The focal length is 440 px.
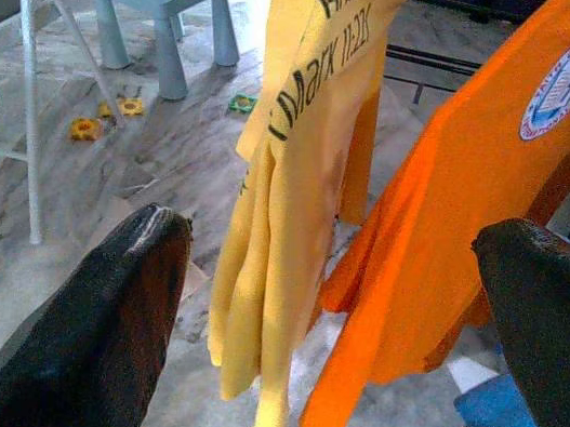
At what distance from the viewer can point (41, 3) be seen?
87.2cm

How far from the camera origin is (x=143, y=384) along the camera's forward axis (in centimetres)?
7.6

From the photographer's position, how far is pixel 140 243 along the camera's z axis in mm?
79

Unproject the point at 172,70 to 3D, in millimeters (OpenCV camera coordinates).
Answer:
(-311, -396, 1224)

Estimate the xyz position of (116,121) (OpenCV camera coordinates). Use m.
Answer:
(-0.461, -0.251, 1.211)

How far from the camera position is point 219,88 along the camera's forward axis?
1347 millimetres

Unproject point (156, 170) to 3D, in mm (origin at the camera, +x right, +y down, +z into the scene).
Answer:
(-321, -108, 1107)

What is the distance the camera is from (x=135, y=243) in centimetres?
7.8

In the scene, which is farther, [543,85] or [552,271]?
[543,85]

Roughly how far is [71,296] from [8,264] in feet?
3.319

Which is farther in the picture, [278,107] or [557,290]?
[278,107]

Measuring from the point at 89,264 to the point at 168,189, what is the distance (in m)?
1.027

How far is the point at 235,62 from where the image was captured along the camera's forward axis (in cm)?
142.7

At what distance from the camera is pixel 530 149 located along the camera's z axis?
1.129 feet

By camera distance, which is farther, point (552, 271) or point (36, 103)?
point (36, 103)

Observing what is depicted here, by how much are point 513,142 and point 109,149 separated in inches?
40.88

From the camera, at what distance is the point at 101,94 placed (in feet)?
4.185

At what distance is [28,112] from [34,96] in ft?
0.107

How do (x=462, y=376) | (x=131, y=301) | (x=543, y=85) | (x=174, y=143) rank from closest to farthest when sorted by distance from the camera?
(x=131, y=301) < (x=543, y=85) < (x=462, y=376) < (x=174, y=143)

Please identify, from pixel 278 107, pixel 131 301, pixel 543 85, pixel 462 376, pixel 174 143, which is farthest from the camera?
pixel 174 143

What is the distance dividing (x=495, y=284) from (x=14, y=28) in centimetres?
94.5

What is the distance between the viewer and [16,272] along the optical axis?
905mm

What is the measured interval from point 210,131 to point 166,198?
26.4 centimetres
